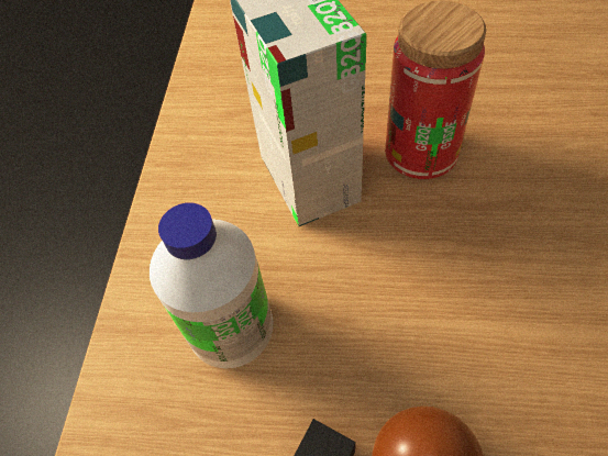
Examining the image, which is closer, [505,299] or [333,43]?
[333,43]

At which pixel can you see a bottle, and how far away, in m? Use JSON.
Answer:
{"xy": [211, 286], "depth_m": 0.318}

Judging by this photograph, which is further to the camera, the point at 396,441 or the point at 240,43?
the point at 240,43

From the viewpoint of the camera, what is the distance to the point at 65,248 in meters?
1.399

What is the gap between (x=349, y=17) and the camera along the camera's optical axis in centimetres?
34.1

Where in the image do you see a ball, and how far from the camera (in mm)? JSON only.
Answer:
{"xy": [427, 448], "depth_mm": 305}

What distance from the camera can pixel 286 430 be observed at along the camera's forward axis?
1.245 feet

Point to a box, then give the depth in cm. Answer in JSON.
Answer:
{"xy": [304, 88], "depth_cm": 34.5}

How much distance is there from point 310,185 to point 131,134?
4.275ft

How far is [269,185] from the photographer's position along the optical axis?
0.496 metres

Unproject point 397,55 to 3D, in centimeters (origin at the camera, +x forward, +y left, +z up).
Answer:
(40.0, -6.9, 12.7)

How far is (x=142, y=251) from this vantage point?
46.7 cm

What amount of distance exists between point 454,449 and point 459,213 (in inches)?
8.50

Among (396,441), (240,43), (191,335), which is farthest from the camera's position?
(240,43)

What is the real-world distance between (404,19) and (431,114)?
73mm

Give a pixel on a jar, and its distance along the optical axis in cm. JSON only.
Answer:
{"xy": [432, 87], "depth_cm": 39.3}

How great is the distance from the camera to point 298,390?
394mm

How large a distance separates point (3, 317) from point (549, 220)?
1.266 metres

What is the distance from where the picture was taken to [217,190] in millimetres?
497

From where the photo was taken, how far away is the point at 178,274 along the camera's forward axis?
31.5cm

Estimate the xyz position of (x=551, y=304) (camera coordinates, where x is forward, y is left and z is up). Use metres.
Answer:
(0.416, -0.188, -0.058)
